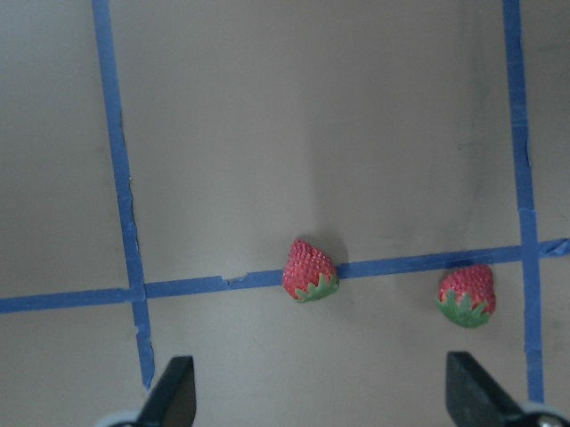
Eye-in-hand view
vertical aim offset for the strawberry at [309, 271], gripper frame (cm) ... up 2
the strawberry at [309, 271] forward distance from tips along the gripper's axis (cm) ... 7
